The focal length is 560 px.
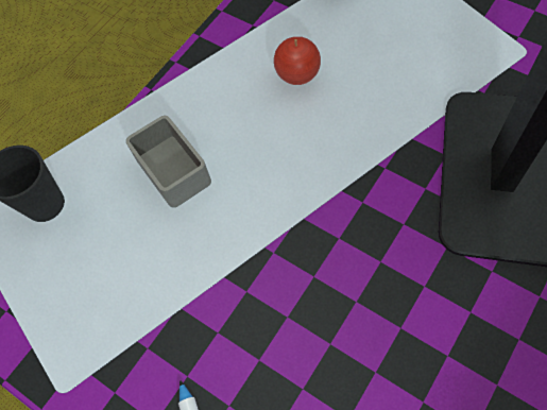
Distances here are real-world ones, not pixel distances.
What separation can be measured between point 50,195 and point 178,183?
14.7cm

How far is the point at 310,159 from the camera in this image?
0.687 meters

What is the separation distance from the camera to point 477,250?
607 millimetres

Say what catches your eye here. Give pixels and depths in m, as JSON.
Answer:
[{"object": "tray", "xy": [169, 160], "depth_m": 0.699}, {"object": "cup", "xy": [19, 175], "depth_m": 0.666}]

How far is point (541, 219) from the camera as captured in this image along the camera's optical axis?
0.617 metres

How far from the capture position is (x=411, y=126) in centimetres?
69.6

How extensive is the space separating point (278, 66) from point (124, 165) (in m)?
0.228

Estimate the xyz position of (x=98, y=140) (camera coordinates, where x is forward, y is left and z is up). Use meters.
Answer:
(0.725, 0.223, 0.082)

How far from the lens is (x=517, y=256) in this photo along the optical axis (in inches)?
23.62

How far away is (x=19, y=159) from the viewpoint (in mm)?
649

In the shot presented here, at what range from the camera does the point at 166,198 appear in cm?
65.2

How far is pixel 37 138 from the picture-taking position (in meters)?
1.666

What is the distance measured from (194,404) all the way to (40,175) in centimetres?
29.1

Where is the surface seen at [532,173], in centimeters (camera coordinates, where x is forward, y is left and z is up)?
(64.2, -29.8, 3.6)
